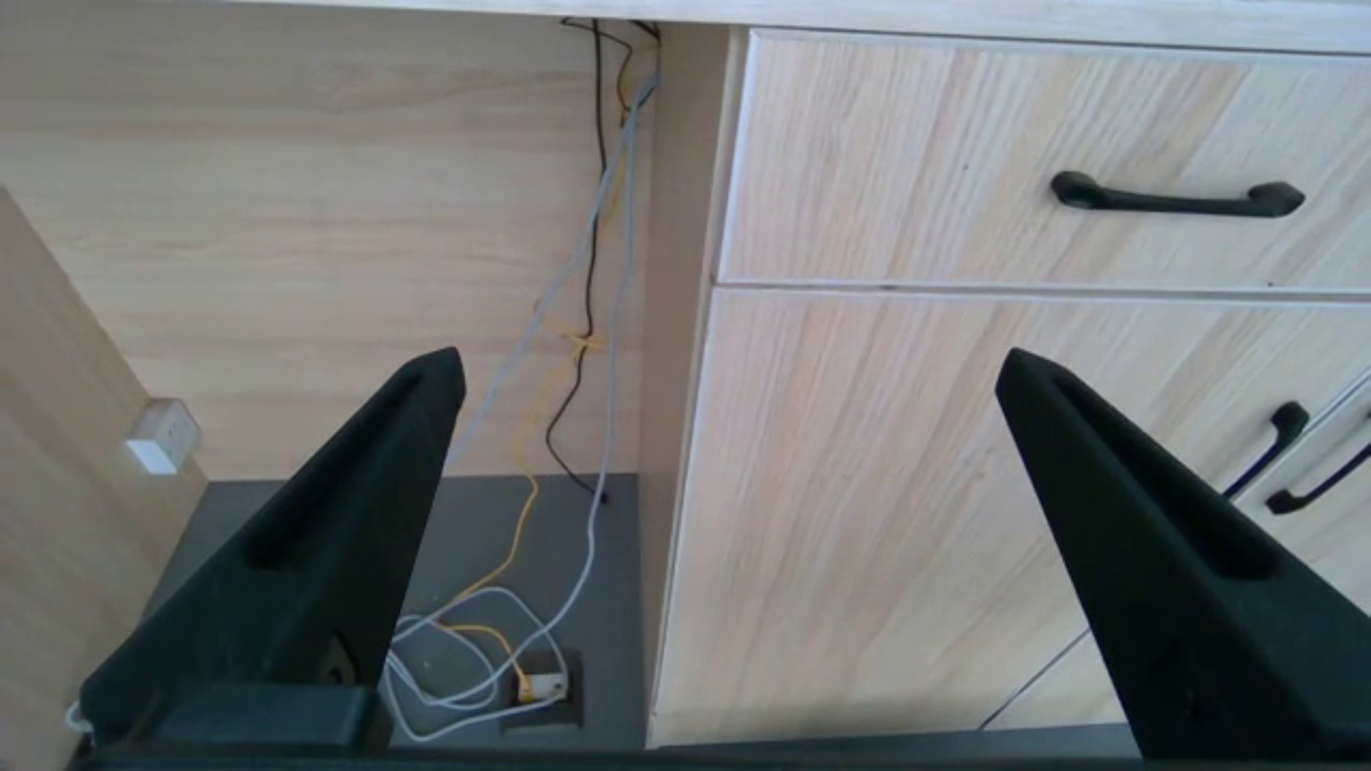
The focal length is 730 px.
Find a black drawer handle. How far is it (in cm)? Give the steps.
Pixel: (1177, 198)
Opposite edges: (1050, 189), (1302, 202)
Apparent size = sqrt((1302 - 1050)^2 + (202 - 189)^2) = 252 px
Actual size ≈ 12.2 cm
Depth = focal length * actual size / apparent size = 730 * 12.2 / 252 = 35.3 cm
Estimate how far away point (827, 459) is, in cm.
47.9
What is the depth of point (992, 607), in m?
0.668
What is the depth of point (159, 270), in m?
0.937
